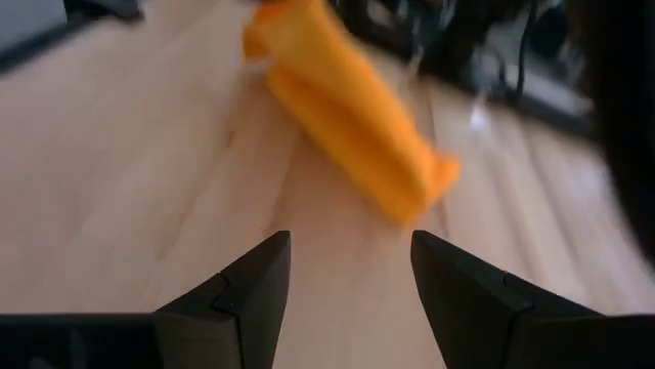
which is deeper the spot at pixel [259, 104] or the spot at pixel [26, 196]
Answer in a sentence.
Comparing the spot at pixel [259, 104] with the spot at pixel [26, 196], the object at greater depth is the spot at pixel [259, 104].

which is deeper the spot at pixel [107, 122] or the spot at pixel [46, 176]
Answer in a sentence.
Comparing the spot at pixel [107, 122] with the spot at pixel [46, 176], the object at greater depth is the spot at pixel [107, 122].

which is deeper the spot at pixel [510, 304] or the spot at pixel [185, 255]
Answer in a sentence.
Comparing the spot at pixel [510, 304] with the spot at pixel [185, 255], the object at greater depth is the spot at pixel [185, 255].

